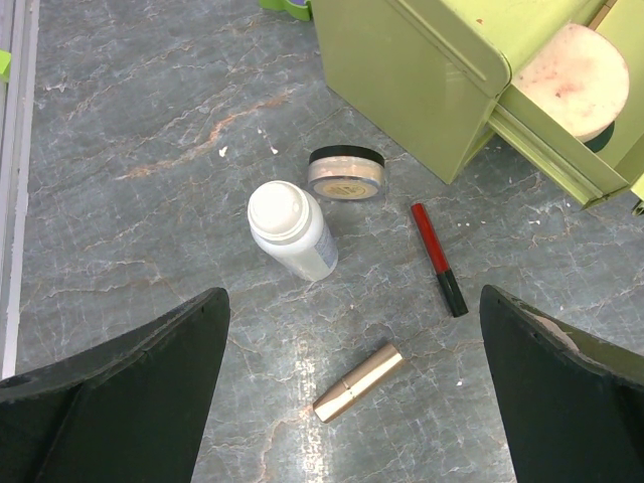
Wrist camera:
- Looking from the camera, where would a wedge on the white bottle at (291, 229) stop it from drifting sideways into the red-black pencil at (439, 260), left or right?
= right
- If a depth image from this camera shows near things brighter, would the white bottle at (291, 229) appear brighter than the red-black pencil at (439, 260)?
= yes
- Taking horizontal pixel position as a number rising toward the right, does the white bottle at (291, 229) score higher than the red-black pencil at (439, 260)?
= no
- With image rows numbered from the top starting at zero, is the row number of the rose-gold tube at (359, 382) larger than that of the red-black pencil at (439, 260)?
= yes
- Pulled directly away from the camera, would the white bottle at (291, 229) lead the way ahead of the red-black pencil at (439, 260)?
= no
